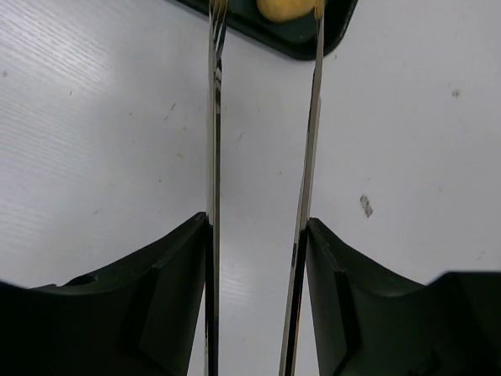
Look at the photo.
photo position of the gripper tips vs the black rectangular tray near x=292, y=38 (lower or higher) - Lower
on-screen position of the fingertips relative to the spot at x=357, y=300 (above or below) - Above
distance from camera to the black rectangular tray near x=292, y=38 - 28.4 centimeters
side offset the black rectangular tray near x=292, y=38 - Right by 2.4 centimeters
